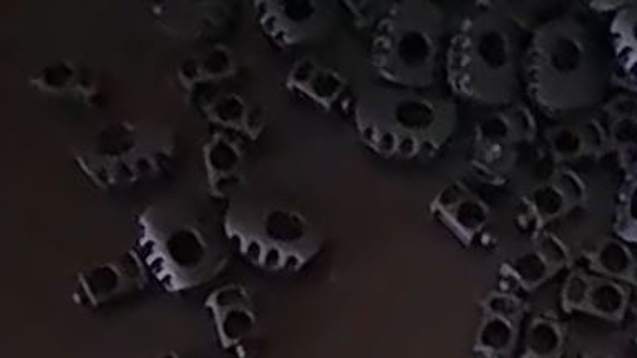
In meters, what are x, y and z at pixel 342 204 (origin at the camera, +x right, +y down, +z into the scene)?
(0.005, 0.005, 0.228)

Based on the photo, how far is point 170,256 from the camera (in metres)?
0.225

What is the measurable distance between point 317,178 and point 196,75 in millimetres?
36

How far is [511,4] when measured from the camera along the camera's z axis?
23.9 centimetres

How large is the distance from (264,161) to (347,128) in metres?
0.019

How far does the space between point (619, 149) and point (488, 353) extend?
2.09 inches

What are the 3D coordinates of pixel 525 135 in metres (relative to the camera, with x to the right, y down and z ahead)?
(0.045, -0.009, 0.231)

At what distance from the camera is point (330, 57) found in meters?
0.240

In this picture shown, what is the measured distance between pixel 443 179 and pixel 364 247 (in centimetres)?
2.2

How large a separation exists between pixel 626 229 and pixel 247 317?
0.264 feet

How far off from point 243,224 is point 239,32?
0.046 meters

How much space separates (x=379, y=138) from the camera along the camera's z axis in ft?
0.761

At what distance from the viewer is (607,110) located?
23.2 cm

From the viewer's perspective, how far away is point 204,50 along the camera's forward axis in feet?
0.797

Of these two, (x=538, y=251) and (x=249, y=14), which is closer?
(x=538, y=251)

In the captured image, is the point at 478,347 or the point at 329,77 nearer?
the point at 478,347

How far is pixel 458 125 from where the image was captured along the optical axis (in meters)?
0.231

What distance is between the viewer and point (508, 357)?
0.215 meters

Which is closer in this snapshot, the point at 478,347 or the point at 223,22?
the point at 478,347

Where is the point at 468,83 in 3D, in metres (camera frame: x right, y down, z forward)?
(0.033, -0.021, 0.233)

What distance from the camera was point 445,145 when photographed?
0.230m
